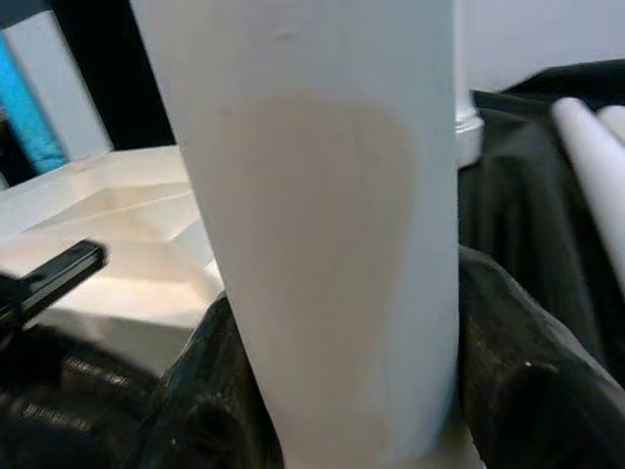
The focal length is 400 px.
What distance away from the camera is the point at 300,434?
0.205ft

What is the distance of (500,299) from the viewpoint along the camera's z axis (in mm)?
63

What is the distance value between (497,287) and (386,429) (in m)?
0.029

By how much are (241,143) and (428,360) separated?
0.041m

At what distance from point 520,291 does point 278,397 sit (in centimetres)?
4.3

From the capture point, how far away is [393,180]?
0.051 metres

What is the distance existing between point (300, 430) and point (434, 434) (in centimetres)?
2.2

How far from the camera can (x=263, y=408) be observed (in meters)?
0.063

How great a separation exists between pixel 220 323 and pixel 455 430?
44 millimetres

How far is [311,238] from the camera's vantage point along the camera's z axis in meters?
0.052

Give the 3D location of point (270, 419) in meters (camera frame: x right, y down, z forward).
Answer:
(-0.007, 0.031, 0.065)

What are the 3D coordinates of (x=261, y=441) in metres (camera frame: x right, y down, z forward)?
(-0.008, 0.033, 0.063)

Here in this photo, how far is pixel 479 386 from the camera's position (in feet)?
0.196

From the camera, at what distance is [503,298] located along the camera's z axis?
6.3cm

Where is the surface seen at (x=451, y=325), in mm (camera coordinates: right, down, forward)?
(21, 15, 61)

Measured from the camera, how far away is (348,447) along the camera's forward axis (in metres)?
0.062

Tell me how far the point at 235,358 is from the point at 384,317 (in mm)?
24

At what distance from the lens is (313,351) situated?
0.183ft
